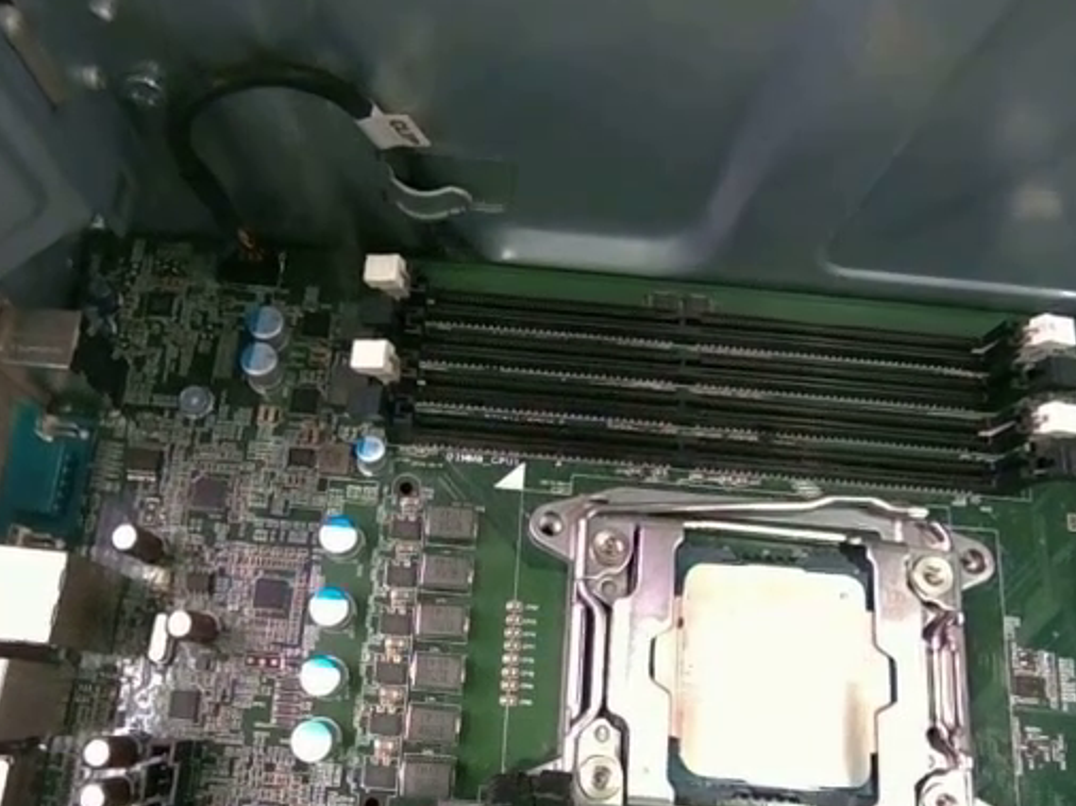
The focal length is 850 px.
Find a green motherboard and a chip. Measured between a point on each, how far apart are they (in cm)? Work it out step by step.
Green motherboard: pixel (237, 483), depth ≈ 18.8 cm
Chip: pixel (434, 670), depth ≈ 17.2 cm
Difference across the image ≈ 5.9 cm
Depth difference = 18.8 - 17.2 = 1.6 cm
Distance = sqrt(difference across the image^2 + depth difference^2) = sqrt(5.9^2 + 1.6^2) = 6.1 cm
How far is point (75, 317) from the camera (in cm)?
17.0
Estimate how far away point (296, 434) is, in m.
0.19
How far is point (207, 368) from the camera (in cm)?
19.6
